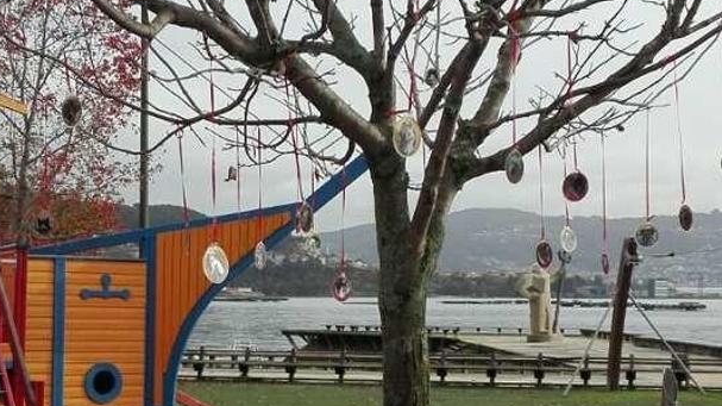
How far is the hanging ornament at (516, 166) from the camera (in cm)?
633.6
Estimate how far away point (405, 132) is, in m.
5.707
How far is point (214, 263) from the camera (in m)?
6.994
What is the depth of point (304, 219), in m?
9.305
